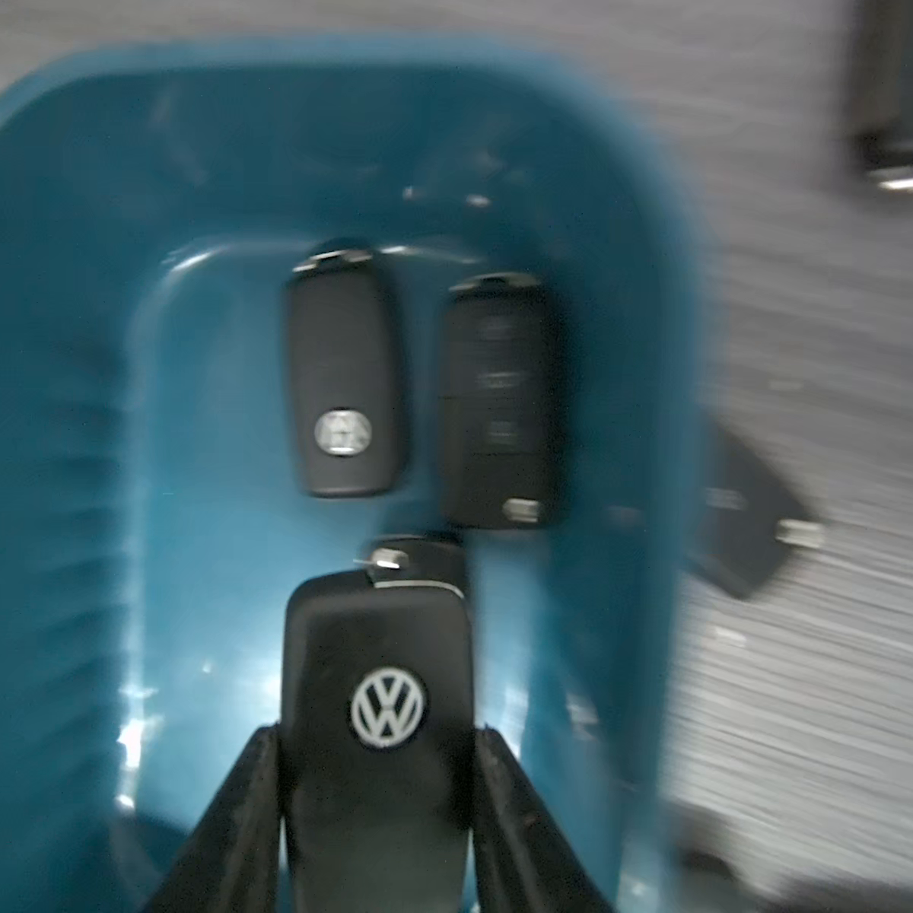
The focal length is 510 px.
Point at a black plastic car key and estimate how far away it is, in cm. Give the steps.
Location: (376, 724)
Opposite edges: (279, 725), (472, 725)
Size in the image = 472 - 279 = 193 px
Physical size ≈ 3.1 cm
Distance = focal length × physical size / size in the image = 510 × 3.1 / 193 = 8.2 cm
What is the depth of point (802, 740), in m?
0.150
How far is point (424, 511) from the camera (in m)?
0.158
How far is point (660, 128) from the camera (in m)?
0.149
